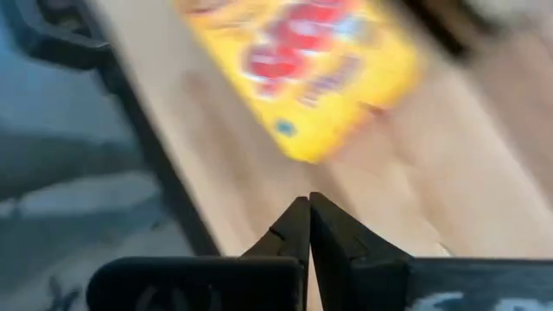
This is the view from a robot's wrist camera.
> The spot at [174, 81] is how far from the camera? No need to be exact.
8 inches
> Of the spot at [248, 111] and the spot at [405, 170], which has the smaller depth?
the spot at [405, 170]
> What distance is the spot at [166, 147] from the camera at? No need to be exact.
8 inches
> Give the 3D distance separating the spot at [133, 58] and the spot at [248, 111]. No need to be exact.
4 inches
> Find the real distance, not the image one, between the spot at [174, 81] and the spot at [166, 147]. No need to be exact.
2 inches
